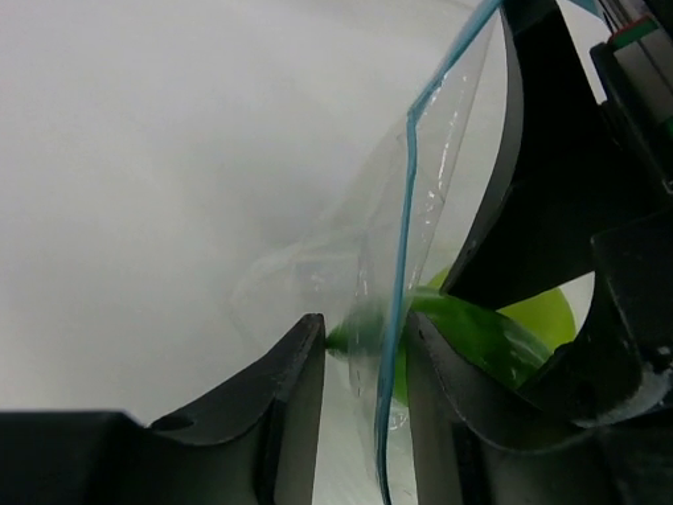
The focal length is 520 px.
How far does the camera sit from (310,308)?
0.283 meters

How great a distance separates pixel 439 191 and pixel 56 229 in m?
0.211

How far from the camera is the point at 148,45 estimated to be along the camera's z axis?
0.313m

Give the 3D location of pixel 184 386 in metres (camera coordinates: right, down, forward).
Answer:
(-0.074, 0.065, 0.253)

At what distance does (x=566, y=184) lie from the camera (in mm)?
136

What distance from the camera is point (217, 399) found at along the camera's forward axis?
0.280ft

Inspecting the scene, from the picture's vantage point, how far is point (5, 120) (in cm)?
27.5

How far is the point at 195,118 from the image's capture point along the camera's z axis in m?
0.304

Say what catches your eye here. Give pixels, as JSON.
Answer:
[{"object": "clear zip-top bag", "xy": [328, 261]}]

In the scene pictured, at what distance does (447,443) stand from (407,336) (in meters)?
0.069

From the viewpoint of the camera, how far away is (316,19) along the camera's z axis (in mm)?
355

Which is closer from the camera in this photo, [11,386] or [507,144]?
[507,144]

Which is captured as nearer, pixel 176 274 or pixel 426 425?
pixel 426 425

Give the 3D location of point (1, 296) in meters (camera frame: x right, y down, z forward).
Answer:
(-0.156, 0.021, 0.246)

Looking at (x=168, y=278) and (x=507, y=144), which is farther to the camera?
(x=168, y=278)

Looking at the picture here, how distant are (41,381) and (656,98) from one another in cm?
25.7

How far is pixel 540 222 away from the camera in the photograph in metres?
0.147
